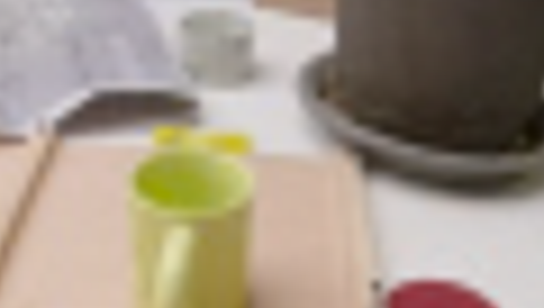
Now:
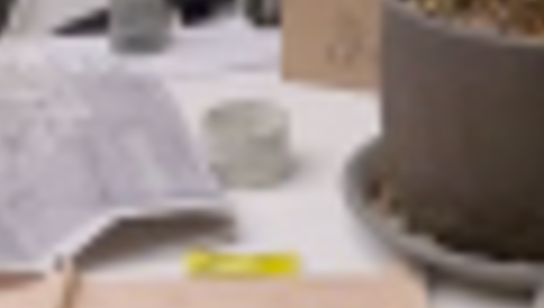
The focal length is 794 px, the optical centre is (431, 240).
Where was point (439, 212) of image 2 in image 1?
[378, 107]
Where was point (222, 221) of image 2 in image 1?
[187, 105]
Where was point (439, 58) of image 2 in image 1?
out of view
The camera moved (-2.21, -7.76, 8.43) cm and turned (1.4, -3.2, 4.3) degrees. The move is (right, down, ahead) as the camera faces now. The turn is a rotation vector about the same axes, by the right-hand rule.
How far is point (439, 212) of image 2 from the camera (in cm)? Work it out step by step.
Match in image 1: (378, 107)
Lens distortion: small
With the camera's turn undone = (378, 107) rotated by (-1.4, 3.2, -4.3) degrees = (413, 130)
Disparity in y = 130 - 212 = -82 px
Pixels from centre = 130 - 240 = -110 px
Depth = (focal length × move down - pixels from centre × move ahead) / disparity = (794 × (-7.76) - (-110) × 8.43) / (-82) = (-6161.44 - (-927.3)) / (-82) = -5234.14 / (-82) = 63.8 cm
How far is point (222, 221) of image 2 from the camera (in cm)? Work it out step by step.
Match in image 1: (187, 105)
Lens distortion: too large to triangulate
Depth ≈ 67.8 cm
